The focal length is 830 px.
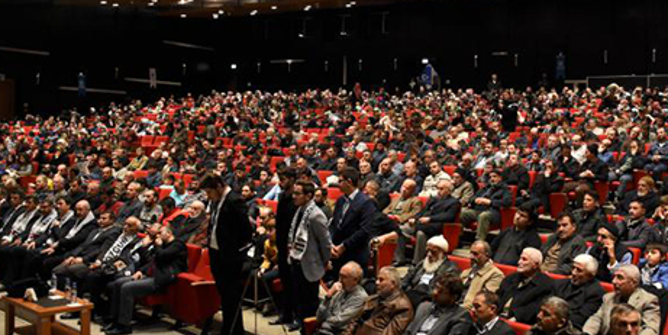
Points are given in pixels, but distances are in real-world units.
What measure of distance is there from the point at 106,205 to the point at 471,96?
1259 centimetres

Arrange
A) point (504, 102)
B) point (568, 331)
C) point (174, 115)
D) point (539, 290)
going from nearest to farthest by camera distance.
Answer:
point (568, 331) < point (539, 290) < point (504, 102) < point (174, 115)

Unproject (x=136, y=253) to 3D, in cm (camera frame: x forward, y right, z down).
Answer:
(797, -185, 81)

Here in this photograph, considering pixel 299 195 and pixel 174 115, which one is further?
pixel 174 115

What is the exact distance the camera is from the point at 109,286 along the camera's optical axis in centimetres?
762

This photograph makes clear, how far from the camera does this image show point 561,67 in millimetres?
24077

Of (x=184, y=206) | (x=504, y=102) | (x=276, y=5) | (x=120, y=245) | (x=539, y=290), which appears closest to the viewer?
(x=539, y=290)

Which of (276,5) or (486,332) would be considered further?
(276,5)

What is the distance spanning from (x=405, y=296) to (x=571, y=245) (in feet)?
5.62

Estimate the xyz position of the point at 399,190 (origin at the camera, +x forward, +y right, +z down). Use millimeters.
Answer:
(10717, 845, 300)

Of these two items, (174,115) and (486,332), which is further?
(174,115)

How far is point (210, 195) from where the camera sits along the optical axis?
21.4ft

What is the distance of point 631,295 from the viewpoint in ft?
16.1

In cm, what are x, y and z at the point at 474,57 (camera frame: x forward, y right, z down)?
(2637, 450, -353)

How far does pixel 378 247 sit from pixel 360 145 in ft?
18.8

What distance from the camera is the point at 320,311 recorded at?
5.70m

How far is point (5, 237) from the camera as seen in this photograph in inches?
396

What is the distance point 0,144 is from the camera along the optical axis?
64.9ft

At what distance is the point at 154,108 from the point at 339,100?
6.96 m

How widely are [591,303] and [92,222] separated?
5756mm

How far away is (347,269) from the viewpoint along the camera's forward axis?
5.62 meters

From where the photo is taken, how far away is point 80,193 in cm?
1110

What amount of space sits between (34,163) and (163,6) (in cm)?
1253
